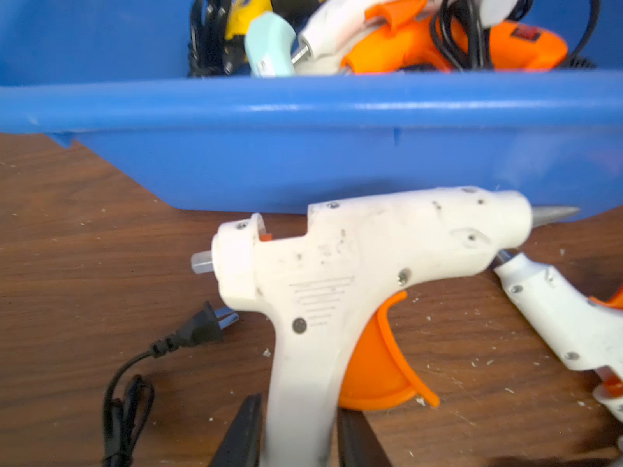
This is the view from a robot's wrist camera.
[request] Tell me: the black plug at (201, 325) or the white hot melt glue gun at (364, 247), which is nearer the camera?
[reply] white hot melt glue gun
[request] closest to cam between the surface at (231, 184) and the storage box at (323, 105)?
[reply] storage box at (323, 105)
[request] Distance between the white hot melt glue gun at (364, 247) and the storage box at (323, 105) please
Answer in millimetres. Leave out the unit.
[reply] 47
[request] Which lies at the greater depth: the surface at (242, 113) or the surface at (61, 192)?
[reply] surface at (61, 192)
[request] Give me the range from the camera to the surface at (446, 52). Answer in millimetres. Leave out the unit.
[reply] 184
